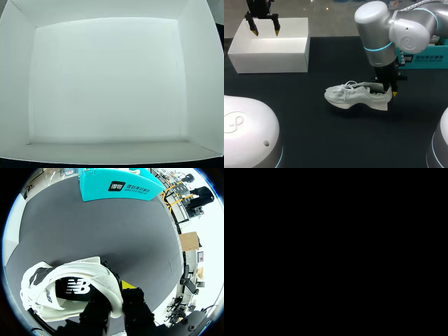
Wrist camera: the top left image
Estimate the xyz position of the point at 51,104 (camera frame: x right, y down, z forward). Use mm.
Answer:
(-137, 42, 351)

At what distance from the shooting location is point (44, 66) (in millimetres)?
368

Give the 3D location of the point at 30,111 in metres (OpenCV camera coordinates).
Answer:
(-0.193, 0.057, 0.350)

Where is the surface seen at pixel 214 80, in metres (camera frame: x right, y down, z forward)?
(0.165, -0.012, 0.230)

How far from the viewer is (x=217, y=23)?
378mm

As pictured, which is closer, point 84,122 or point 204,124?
point 204,124

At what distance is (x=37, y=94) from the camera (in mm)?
357

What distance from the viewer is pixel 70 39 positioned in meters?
0.377

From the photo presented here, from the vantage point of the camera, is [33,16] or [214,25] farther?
[33,16]

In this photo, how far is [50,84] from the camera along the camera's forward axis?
359 mm

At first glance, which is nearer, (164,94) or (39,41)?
(164,94)

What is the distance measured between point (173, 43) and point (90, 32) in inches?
7.73

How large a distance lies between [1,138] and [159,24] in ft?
1.379

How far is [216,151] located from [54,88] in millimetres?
345

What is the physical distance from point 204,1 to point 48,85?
36.5 centimetres

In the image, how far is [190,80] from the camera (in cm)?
32.6

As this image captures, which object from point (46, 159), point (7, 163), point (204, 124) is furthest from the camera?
point (7, 163)

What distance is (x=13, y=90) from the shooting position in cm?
29.8

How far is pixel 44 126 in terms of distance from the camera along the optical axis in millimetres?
343

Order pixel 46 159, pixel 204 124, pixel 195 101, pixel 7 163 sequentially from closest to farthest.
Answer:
pixel 46 159, pixel 204 124, pixel 195 101, pixel 7 163

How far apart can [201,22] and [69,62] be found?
11.35 inches

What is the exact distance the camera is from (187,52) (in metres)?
0.333

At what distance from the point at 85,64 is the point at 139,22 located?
0.540 ft
